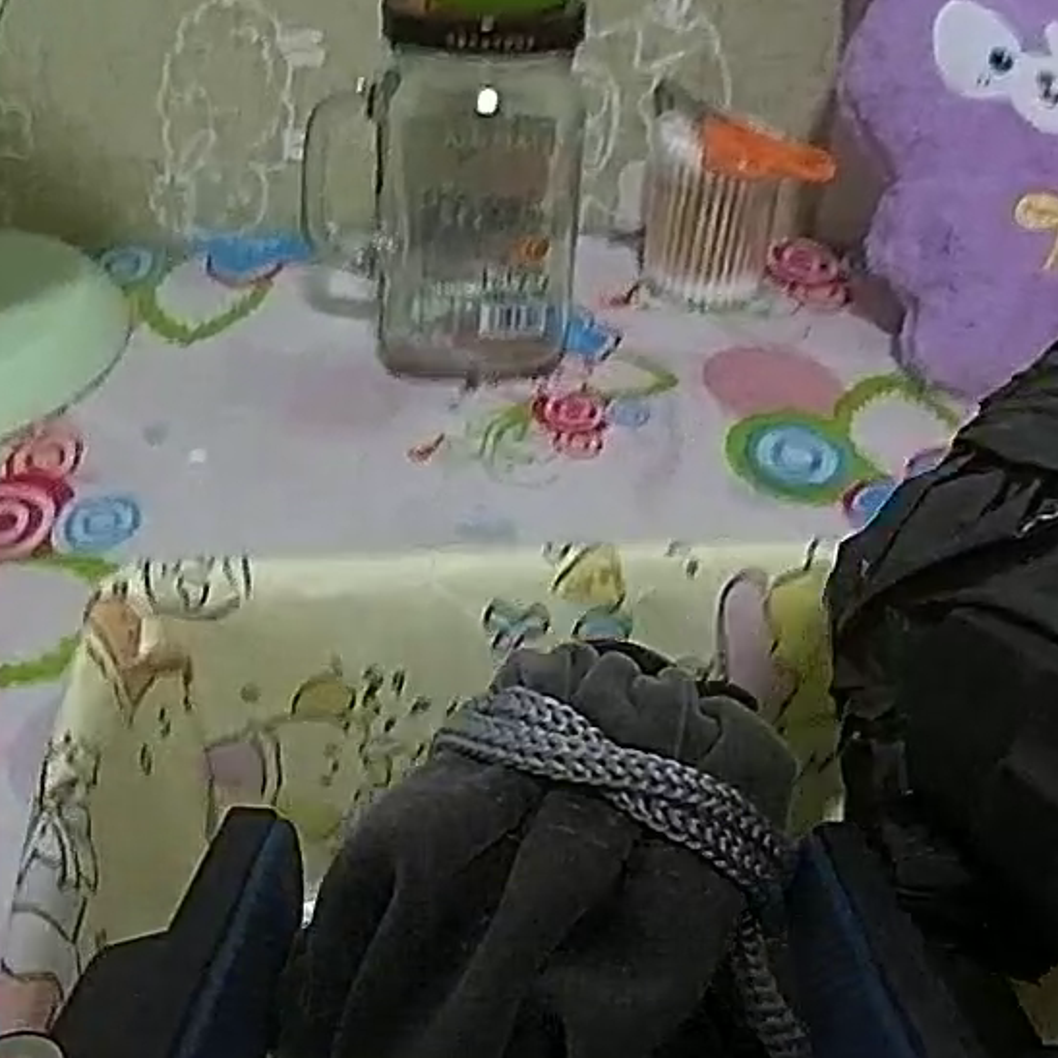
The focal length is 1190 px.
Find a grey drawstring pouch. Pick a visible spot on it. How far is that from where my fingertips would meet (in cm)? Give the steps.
Where the fingertips would meet: pixel (534, 841), depth ≈ 13.1 cm
Grey drawstring pouch: pixel (556, 981), depth ≈ 9.8 cm
Ahead = object depth - fingertip depth = 9.8 - 13.1 = -3.3 cm
Right of the fingertips ≈ 0.2 cm
Down from the fingertips ≈ 0.4 cm
Total distance = sqrt(ahead^2 + right^2 + down^2) = sqrt((-3.3)^2 + 0.2^2 + 0.4^2) = 3.3 cm
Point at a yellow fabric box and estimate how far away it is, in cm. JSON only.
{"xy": [120, 730], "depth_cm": 18.8}
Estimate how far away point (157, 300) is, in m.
0.492
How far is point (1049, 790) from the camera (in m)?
0.087
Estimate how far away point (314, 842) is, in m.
0.242
